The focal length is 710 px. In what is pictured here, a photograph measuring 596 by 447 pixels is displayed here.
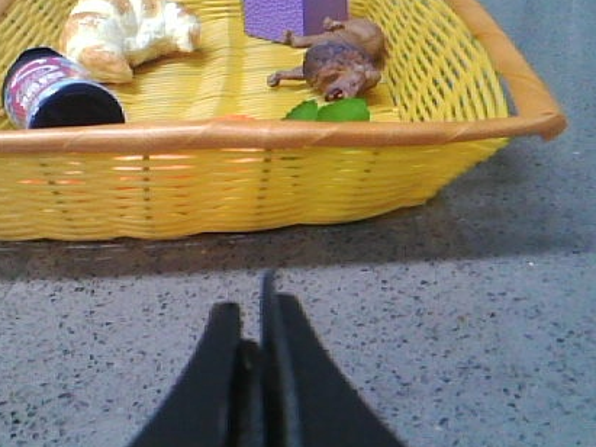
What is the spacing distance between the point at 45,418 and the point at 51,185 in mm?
86

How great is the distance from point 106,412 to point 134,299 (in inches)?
2.31

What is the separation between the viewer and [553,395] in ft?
0.76

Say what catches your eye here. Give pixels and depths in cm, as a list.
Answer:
- yellow basket (177, 183): 26.8 cm
- croissant (123, 32): 47.1 cm
- dark can (57, 93): 32.7 cm

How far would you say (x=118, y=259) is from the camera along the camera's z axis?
302 mm

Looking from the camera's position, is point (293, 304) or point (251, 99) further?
point (251, 99)

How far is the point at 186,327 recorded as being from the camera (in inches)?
10.31

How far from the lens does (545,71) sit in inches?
19.41

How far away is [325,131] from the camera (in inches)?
9.88

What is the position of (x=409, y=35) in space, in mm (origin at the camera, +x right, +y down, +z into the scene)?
(69, -116, 441)

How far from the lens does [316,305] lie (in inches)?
10.69

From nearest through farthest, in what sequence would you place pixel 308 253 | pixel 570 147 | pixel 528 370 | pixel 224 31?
pixel 528 370
pixel 308 253
pixel 570 147
pixel 224 31

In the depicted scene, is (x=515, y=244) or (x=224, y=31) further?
(x=224, y=31)

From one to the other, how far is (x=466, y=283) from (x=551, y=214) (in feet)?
0.23

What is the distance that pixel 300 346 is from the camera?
0.318 feet

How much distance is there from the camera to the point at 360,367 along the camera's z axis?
243 millimetres

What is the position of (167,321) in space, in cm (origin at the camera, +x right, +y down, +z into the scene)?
(-4.8, 3.6, 26.5)

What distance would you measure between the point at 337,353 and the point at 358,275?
0.153 ft
